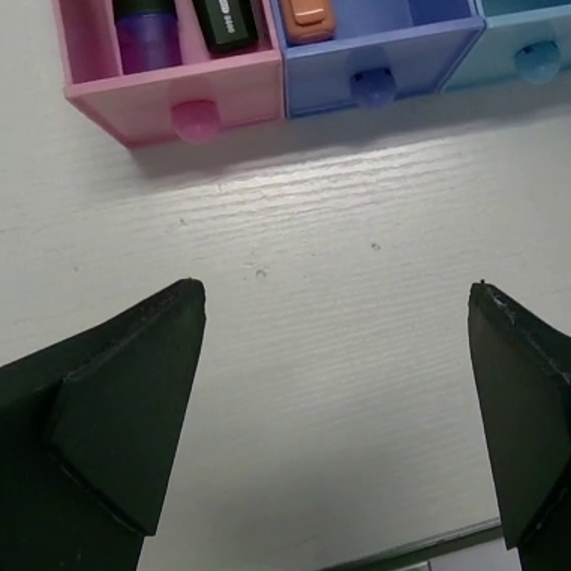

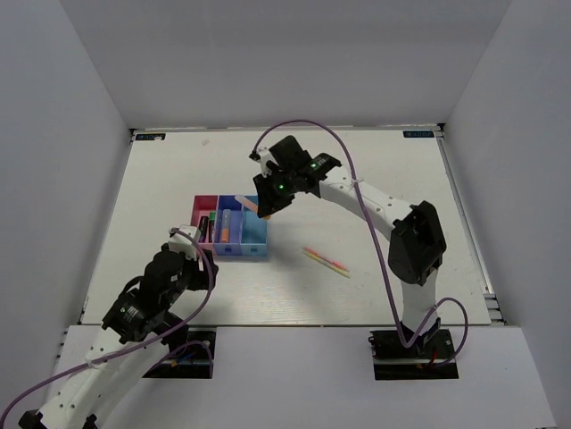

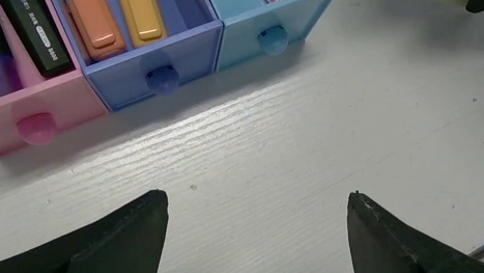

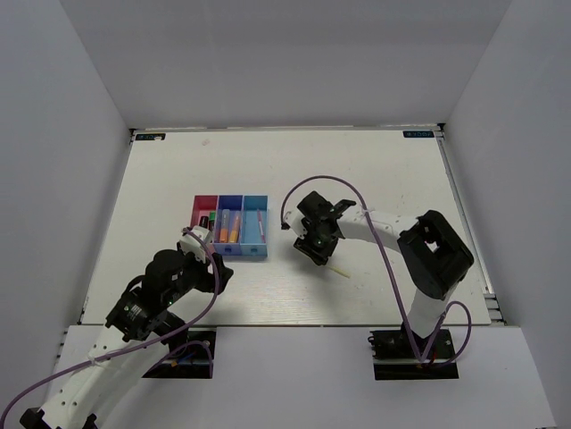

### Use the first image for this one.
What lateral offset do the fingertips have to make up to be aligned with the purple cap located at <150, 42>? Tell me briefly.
Roughly 8.5 centimeters to the left.

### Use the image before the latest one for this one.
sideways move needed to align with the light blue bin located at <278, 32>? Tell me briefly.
0.9 centimeters to the right, approximately.

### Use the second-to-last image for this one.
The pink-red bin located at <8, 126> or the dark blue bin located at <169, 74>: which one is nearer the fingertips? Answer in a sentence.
Go with the dark blue bin.

